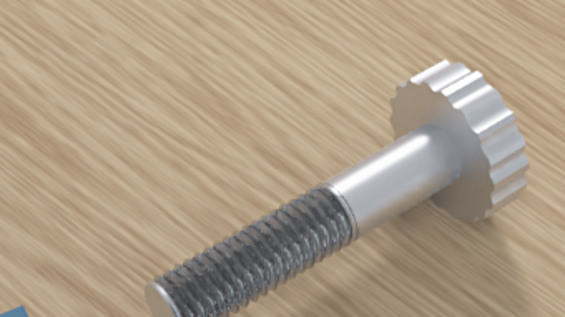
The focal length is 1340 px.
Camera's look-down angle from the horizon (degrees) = 51
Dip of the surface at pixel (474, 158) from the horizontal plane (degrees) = 90
